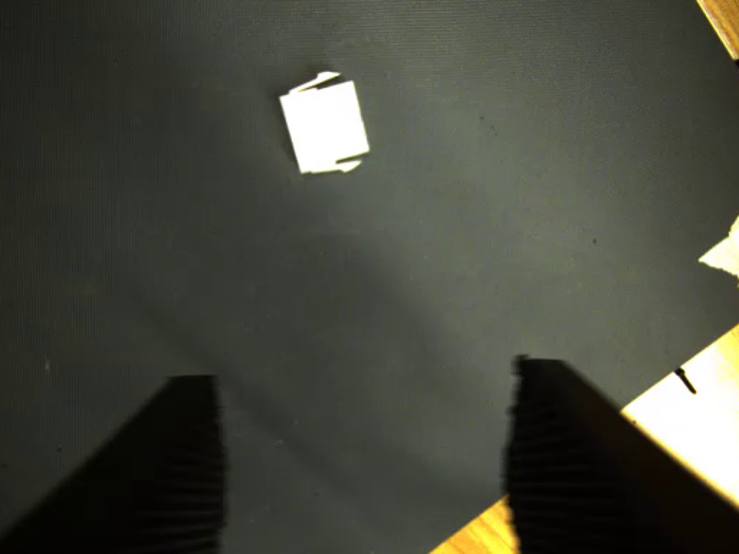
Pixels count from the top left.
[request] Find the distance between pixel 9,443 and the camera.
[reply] It's roughly 28.5 centimeters from the lens.
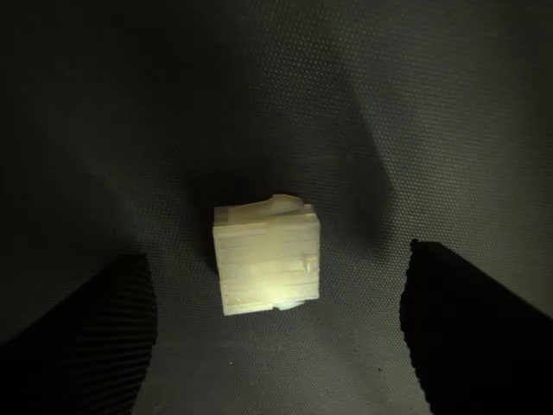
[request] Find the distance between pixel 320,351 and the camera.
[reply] It's roughly 16.1 centimeters from the lens.
